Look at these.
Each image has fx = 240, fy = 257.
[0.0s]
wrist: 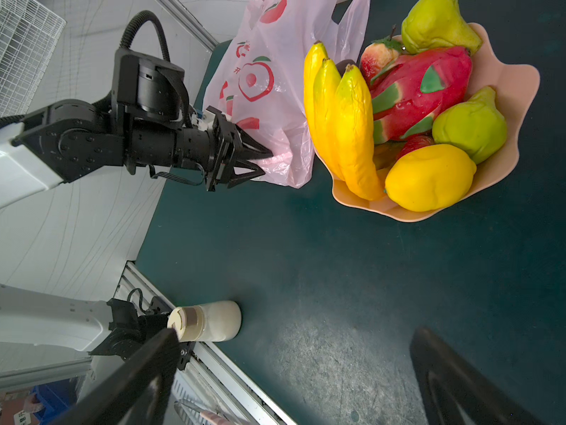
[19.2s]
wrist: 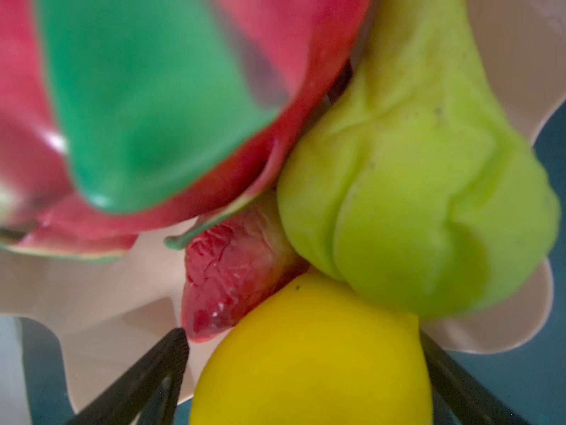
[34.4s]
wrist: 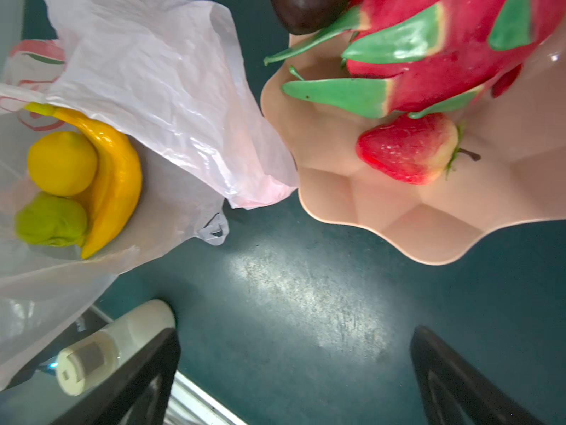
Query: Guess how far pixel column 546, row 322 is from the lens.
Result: 19.5 centimeters
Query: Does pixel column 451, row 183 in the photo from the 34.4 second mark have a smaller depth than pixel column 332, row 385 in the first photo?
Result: yes
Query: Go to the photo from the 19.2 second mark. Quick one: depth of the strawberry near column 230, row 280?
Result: 8.3 centimeters
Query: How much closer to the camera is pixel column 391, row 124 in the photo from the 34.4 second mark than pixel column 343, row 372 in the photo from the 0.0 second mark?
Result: 14.4 centimeters
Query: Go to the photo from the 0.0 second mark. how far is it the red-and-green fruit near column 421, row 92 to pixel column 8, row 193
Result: 46.5 centimeters
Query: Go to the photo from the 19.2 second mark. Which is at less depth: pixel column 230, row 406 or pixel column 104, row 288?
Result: pixel column 230, row 406
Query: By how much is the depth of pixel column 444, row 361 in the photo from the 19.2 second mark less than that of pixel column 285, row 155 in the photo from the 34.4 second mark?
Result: 12.3 centimeters
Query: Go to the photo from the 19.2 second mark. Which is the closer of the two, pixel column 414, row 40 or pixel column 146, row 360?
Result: pixel column 414, row 40
